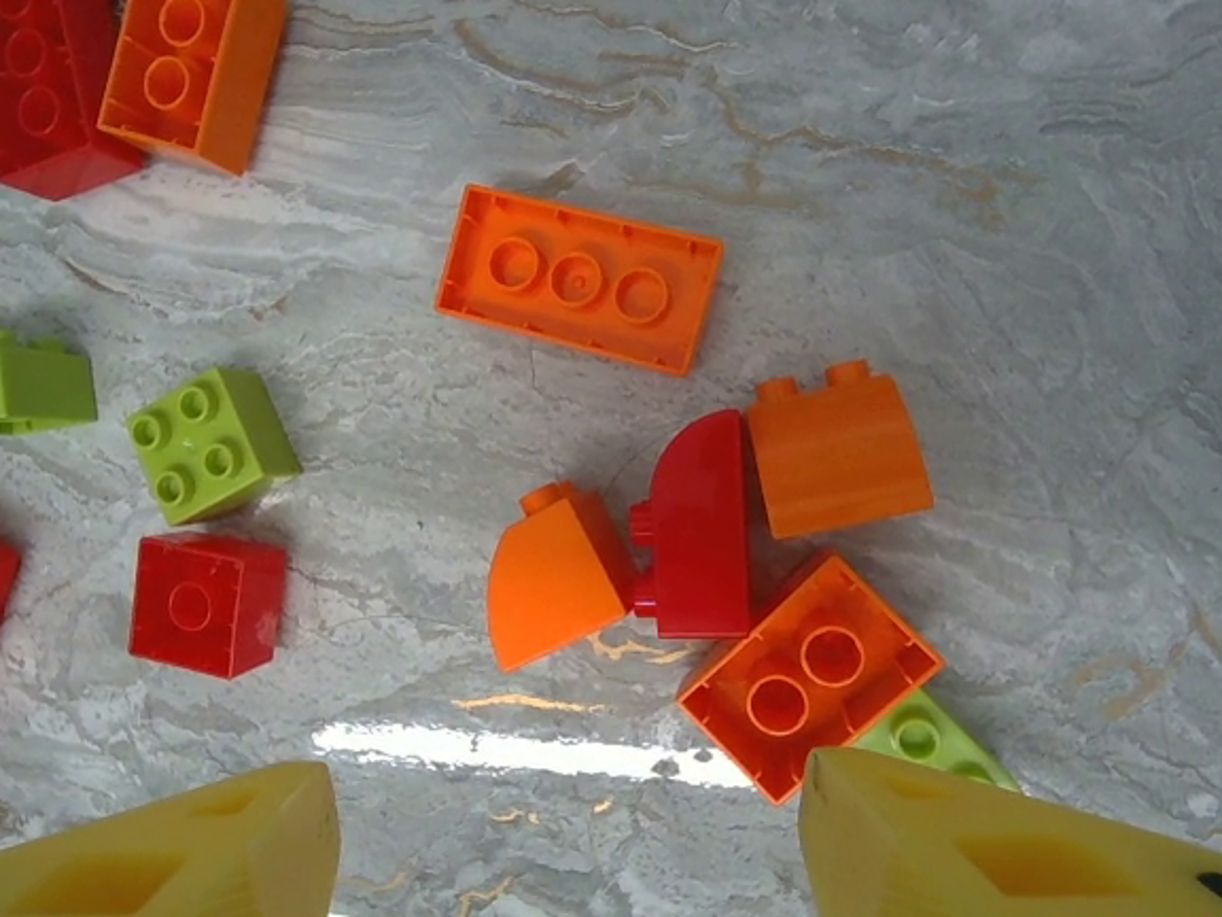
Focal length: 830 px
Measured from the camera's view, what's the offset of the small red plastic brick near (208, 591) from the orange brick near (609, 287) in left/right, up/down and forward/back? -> Left by 10.1 centimetres, down by 7.4 centimetres, forward by 1.4 centimetres.
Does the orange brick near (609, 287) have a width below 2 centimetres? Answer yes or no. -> No.
